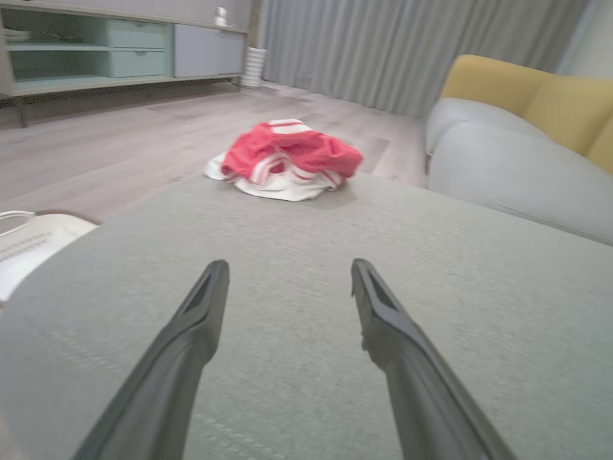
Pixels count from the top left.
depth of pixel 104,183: 42.3 in
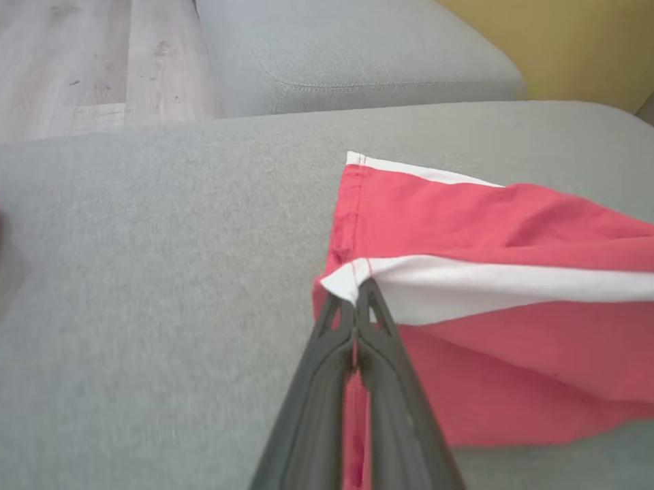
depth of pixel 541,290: 4.6 in
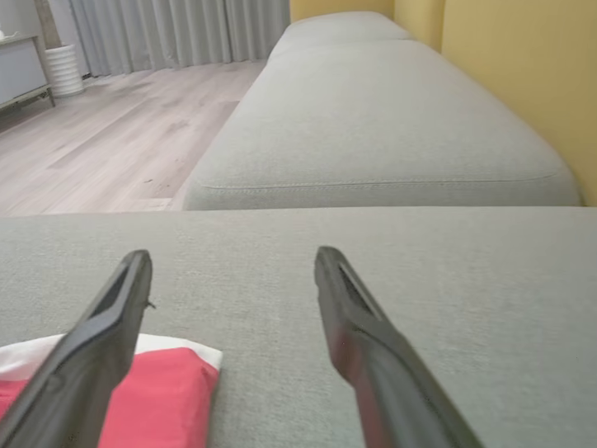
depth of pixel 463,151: 23.8 in
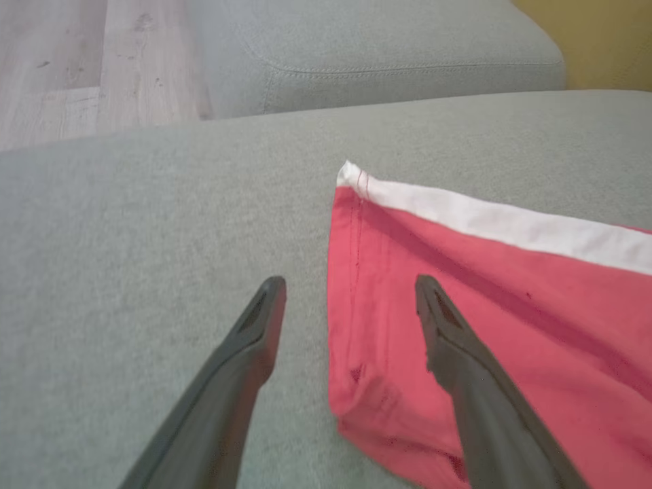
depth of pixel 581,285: 6.3 in
